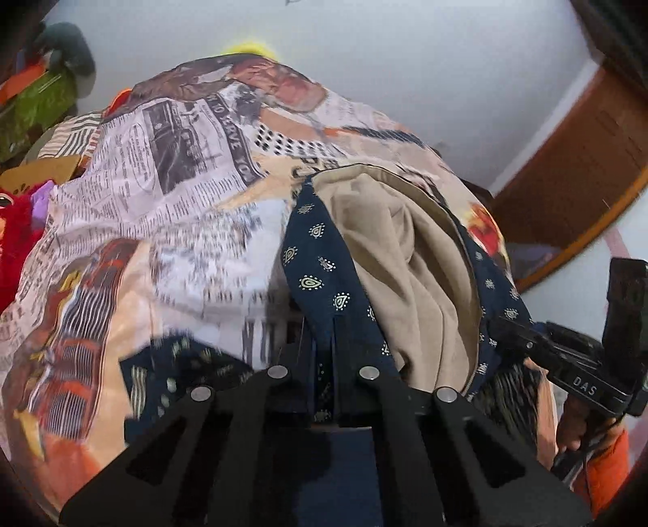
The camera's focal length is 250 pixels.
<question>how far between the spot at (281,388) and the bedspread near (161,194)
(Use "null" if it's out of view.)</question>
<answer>11.8 in</answer>
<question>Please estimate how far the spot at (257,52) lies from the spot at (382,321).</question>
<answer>48.3 in</answer>
